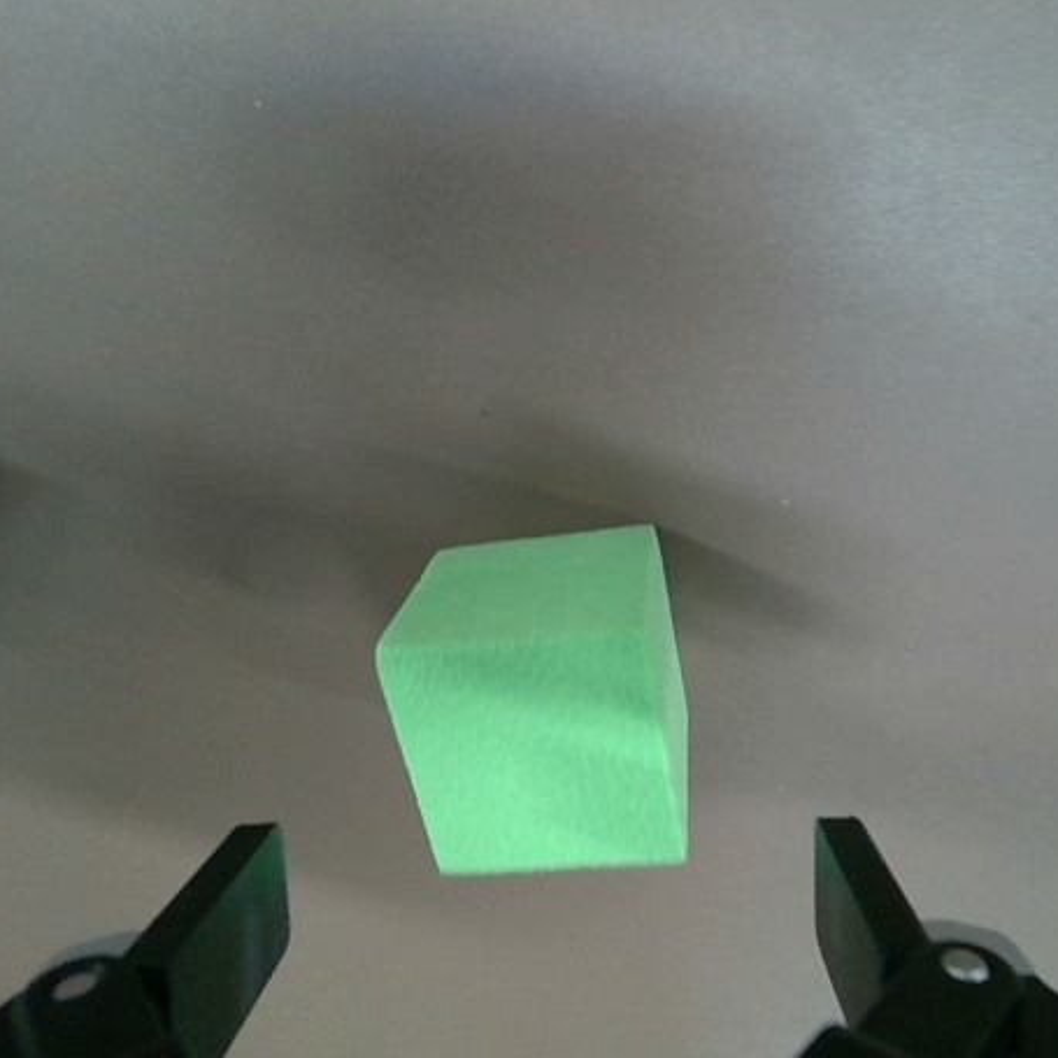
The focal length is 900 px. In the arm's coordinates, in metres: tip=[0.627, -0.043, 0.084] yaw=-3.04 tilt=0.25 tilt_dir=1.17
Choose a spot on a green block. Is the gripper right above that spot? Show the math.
Green block: at (526, 656)
Going straight down, the gripper lands at: (577, 737)
Error right in the image ≈ -0.010 m
Error up in the image ≈ 0.019 m
Image right, in the arm's axes = (cos(yaw), sin(yaw)) = (cos(-3.04), sin(-3.04)) = (-0.995, -0.101)
Image up, in the arm's axes = (-sin(yaw), cos(yaw)) = (0.101, -0.995)
Move = error right × image right + error up × image up = -0.010 × (-0.995, -0.101) + 0.019 × (0.101, -0.995) = (0.012, -0.018) m
New position = tip + move = (0.627, -0.043) + (0.012, -0.018) = (0.639, -0.061) m
Length of the move = √(0.012² + (-0.018)²) = 0.022 m
Lined up (within 0.02 m)? 0.022 ≥ 0.02, so no
